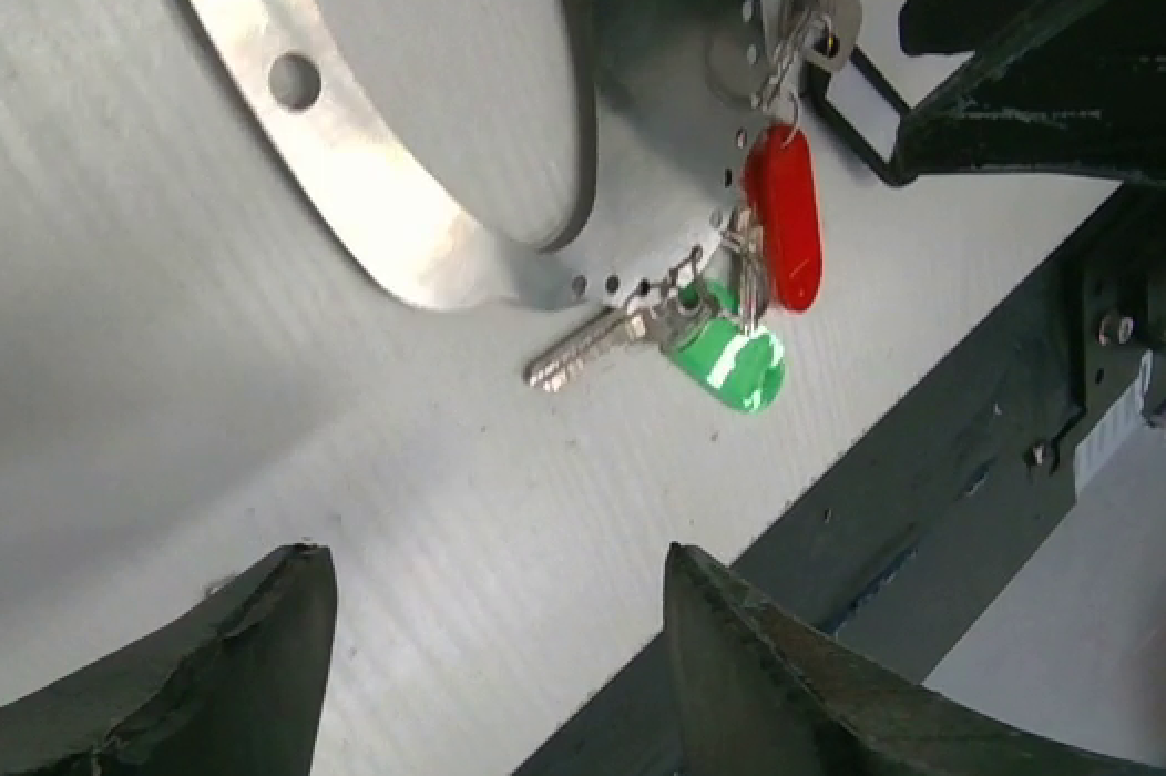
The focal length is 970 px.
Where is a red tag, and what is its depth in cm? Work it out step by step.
Pixel: (783, 194)
Edges: (769, 130), (802, 311)
Size in the image = sqrt((802 - 769)^2 + (311 - 130)^2) = 184 px
Real size: about 4.8 cm
Depth = focal length * real size / size in the image = 970 * 4.8 / 184 = 25.3 cm
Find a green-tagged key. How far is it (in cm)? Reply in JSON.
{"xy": [723, 358], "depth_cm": 24.9}
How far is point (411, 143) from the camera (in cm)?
18.3
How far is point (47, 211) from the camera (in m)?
0.150
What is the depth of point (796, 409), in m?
0.277
